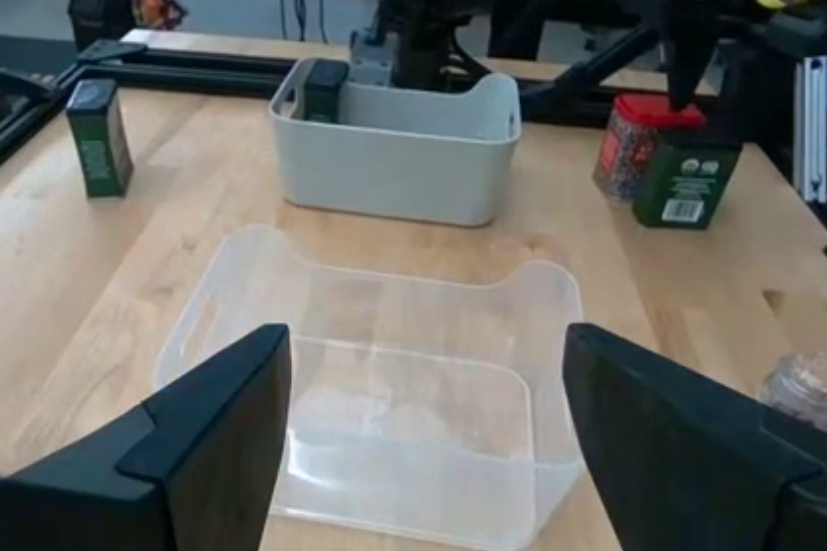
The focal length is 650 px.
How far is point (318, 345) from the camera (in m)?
0.411
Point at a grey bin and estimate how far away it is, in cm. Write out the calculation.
Pixel: (409, 163)
Edges: (274, 134), (511, 152)
Span in the image = √((511 - 274)² + (152 - 134)²) = 238 px
Actual span ≈ 17.8 cm
Depth = focal length × actual span / span in the image = 650 × 17.8 / 238 = 48.6 cm
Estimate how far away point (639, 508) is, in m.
0.082
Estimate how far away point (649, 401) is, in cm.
7.8
